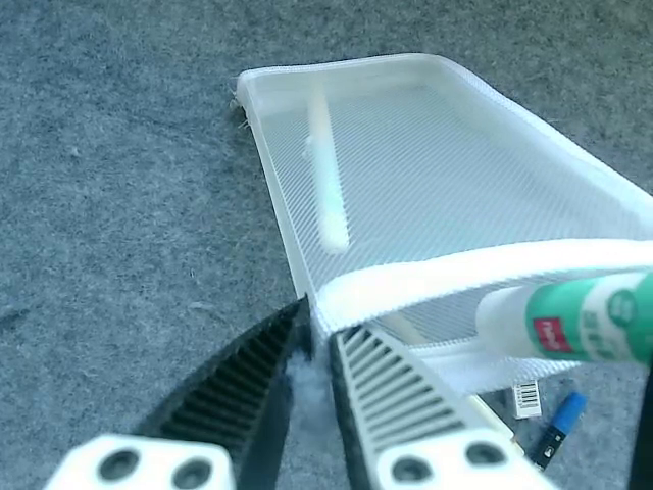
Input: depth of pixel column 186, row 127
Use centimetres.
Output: 28.3 cm
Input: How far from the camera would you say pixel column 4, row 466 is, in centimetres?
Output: 26.1 cm
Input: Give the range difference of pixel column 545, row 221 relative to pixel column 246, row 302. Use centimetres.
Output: -7.7 cm
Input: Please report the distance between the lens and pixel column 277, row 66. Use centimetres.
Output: 28.9 cm
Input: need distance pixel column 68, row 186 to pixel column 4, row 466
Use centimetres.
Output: 16.5 cm
